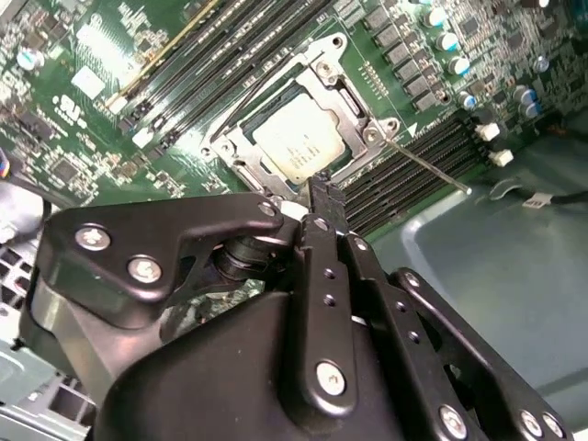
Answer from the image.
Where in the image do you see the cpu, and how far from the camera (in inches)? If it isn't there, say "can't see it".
column 299, row 138, 8in
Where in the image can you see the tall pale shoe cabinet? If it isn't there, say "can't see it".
can't see it
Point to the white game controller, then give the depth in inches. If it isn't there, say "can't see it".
can't see it
